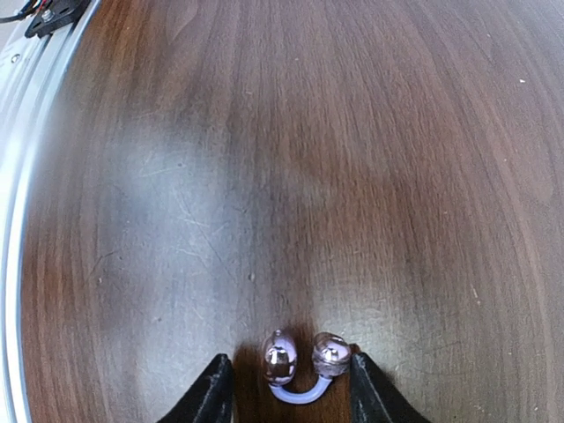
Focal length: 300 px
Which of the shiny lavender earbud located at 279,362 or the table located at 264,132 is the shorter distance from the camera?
the shiny lavender earbud
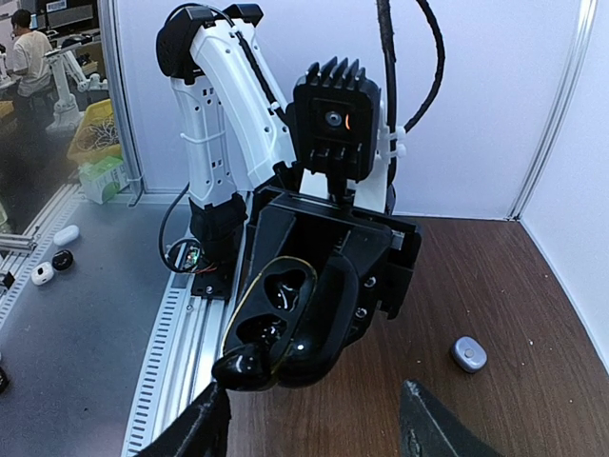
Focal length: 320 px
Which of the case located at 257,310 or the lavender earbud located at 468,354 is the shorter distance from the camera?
the case
